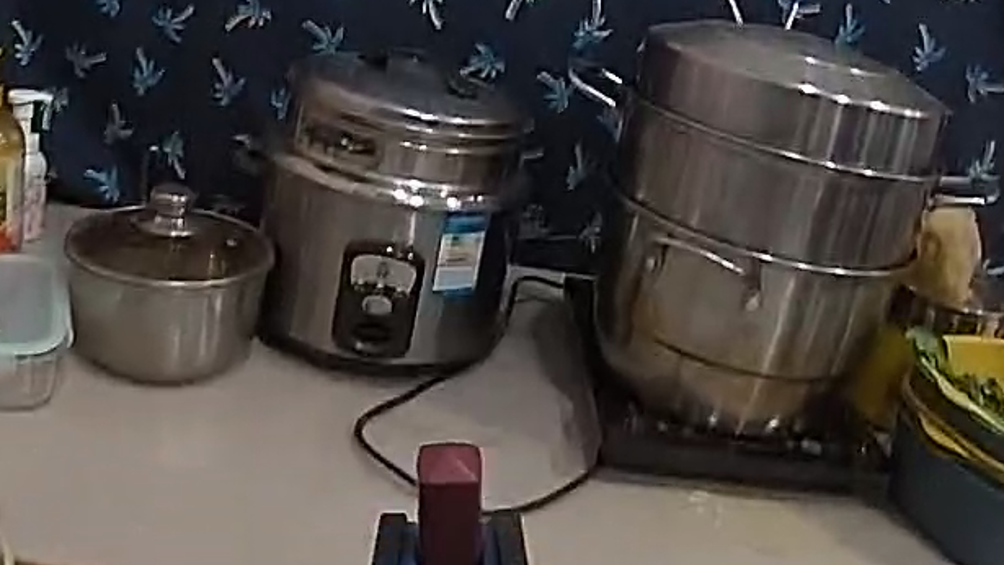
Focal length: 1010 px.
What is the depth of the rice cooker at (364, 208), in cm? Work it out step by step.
Physical size ≈ 22.3 cm
Edge pixels: (265, 199), (512, 222)
Size in the image = √((512 − 265)² + (222 − 199)²) = 248 px
Depth = focal length × physical size ÷ size in the image = 1010 × 22.3 ÷ 248 = 90.8 cm
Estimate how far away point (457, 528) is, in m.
0.107
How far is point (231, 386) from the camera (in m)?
0.874
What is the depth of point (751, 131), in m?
0.745
